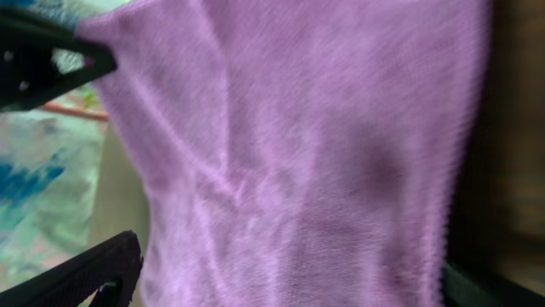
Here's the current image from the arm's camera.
gap between jaw tips and the mauve cloth seen at (x=290, y=105)? Reply in plain English.
Answer: I estimate 89 millimetres.
